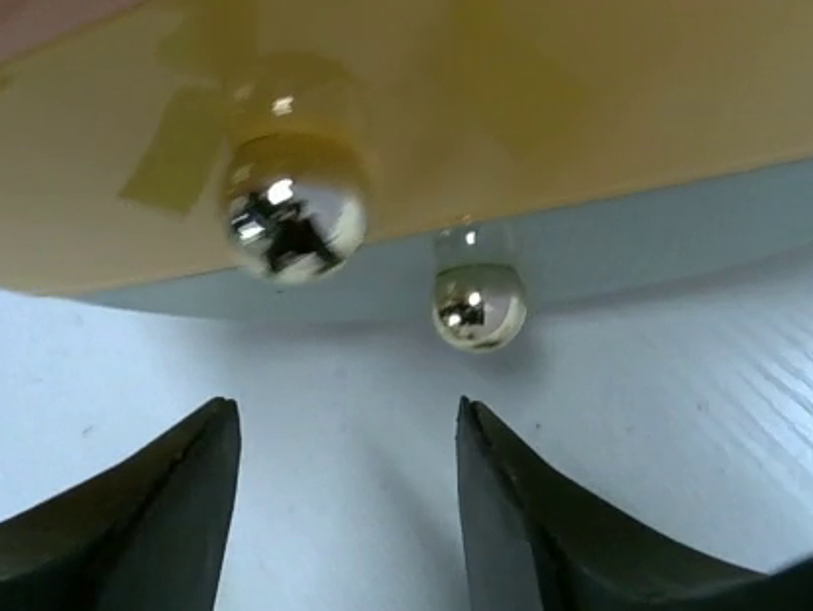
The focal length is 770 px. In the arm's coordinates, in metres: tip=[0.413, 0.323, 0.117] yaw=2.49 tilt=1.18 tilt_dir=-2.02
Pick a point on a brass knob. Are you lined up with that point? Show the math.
Brass knob: at (295, 205)
Where the gripper would land, going straight down: (502, 458)
Gap right in the picture ≈ 0.015 m (measured in the arm's xy plane; from this camera angle, the point appears left of the landing spot)
Gap up in the picture ≈ 0.024 m
Picture right, in the arm's axes = (cos(yaw), sin(yaw)) = (cos(2.49), sin(2.49)) = (-0.795, 0.606)
Picture up, in the arm's axes = (-sin(yaw), cos(yaw)) = (-0.606, -0.795)
Move = gap right × picture right + gap up × picture up = 0.015 × (-0.795, 0.606) + 0.024 × (-0.606, -0.795) = (-0.026, -0.010) m
Goal = tip + move = (0.413, 0.323) + (-0.026, -0.010) = (0.387, 0.313) m
Length of the move = √((-0.026)² + (-0.010)²) = 0.028 m
Lined up (within 0.02 m)? 0.028 ≥ 0.02, so no
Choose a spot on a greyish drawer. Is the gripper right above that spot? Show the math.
Greyish drawer: at (772, 213)
Where the gripper would land, going straight down: (502, 458)
Gap right in the picture ≈ 0.078 m
Gap up in the picture ≈ 0.035 m
Picture right, in the arm's axes = (cos(yaw), sin(yaw)) = (cos(2.49), sin(2.49)) = (-0.795, 0.606)
Picture up, in the arm's axes = (-sin(yaw), cos(yaw)) = (-0.606, -0.795)
Move = gap right × picture right + gap up × picture up = 0.078 × (-0.795, 0.606) + 0.035 × (-0.606, -0.795) = (-0.083, 0.019) m
Goal = tip + move = (0.413, 0.323) + (-0.083, 0.019) = (0.330, 0.342) m
Length of the move = √((-0.083)² + 0.019²) = 0.085 m
Lined up (within 0.02 m)? 0.085 ≥ 0.02, so no
